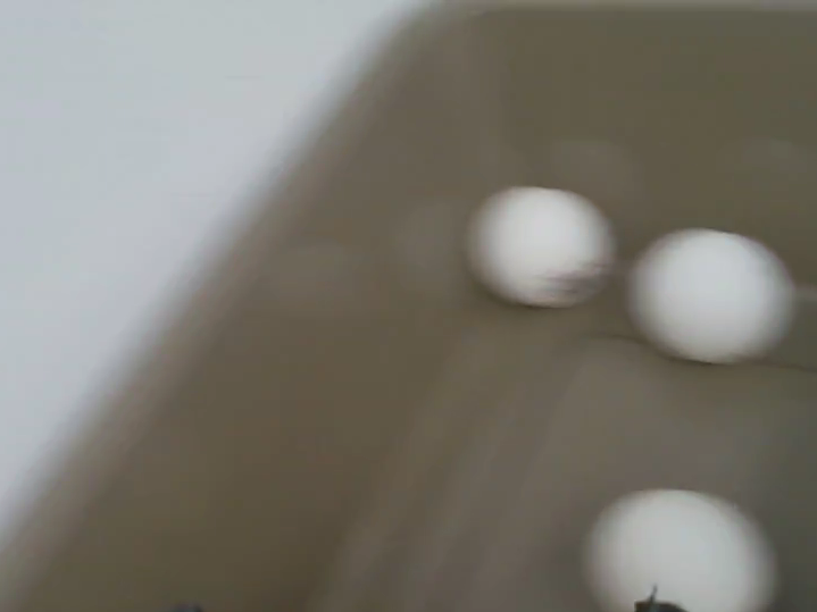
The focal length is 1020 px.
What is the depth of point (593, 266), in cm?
34.3
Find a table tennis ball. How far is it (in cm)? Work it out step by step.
Position in the image: (709, 279)
Edges: (700, 360), (722, 232)
Span in pixels = √((722 − 700)² + (360 − 232)²) = 130 px
Real span ≈ 3.9 cm
Distance from the camera = focal length × real span / span in pixels = 1020 × 3.9 / 130 = 30.6 cm
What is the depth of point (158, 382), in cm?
24.2
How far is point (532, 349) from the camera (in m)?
0.353
